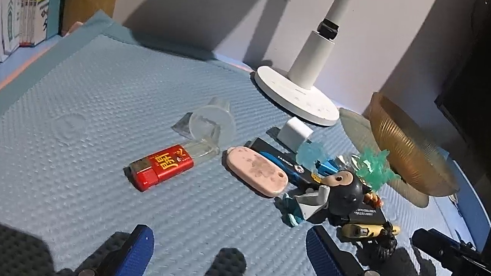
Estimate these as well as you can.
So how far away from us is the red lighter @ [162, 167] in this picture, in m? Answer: 0.156 metres
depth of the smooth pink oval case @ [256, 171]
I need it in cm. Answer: 18.7 centimetres
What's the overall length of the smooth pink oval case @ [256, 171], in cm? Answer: 5.9 centimetres
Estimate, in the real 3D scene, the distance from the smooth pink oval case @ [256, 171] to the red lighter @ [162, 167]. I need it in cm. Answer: 7.5 centimetres
